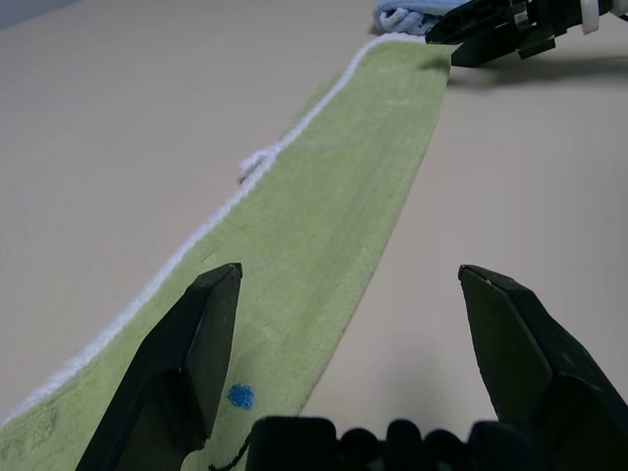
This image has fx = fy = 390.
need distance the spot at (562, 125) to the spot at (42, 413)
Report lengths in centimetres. The distance from the spot at (562, 125) to the spot at (42, 413) is 39.2 centimetres.
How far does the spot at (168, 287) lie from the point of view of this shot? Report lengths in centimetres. The spot at (168, 287) appears at a camera distance of 23.1 centimetres.
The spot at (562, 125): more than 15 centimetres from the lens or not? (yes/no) Yes
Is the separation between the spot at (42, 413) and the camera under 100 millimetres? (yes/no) No
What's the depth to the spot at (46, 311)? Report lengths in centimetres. In this image, the depth of the spot at (46, 311) is roughly 23.6 centimetres.
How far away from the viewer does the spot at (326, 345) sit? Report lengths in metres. The estimated depth of the spot at (326, 345) from the camera is 0.195 metres.
